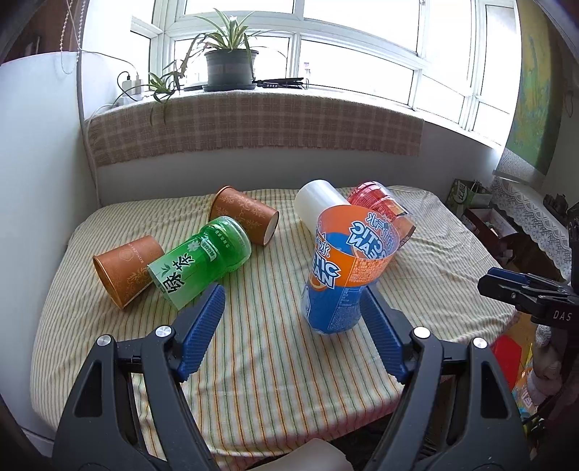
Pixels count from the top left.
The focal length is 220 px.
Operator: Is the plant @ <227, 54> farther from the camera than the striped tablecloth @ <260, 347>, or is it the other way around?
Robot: The plant.
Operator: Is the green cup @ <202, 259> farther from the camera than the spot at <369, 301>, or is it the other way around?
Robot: The green cup @ <202, 259>.
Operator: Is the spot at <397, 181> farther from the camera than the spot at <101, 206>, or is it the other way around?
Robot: The spot at <397, 181>.
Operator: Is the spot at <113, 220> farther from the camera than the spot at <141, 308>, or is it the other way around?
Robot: The spot at <113, 220>.
